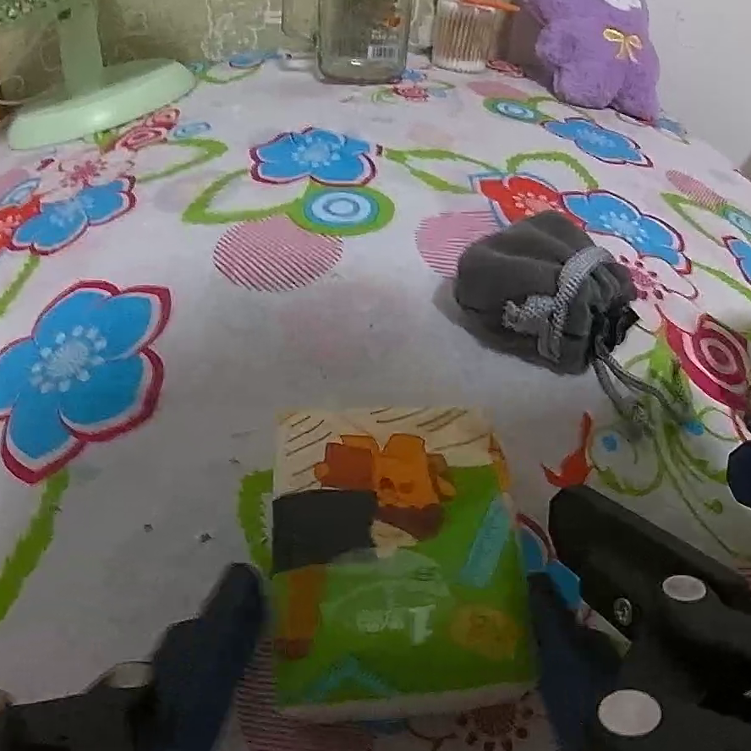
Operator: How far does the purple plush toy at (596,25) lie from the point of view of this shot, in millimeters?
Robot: Close to 327 mm.
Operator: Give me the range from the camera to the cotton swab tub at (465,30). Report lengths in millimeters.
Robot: 365 mm, roughly.
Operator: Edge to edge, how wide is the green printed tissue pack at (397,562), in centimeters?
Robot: 5.6 cm wide.
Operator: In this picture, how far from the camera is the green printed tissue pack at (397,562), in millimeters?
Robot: The green printed tissue pack at (397,562) sits about 107 mm away.
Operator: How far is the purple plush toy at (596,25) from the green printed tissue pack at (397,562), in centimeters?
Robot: Looks like 49.3 cm.
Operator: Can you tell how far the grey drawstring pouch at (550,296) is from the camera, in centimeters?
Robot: 15.0 cm or so.
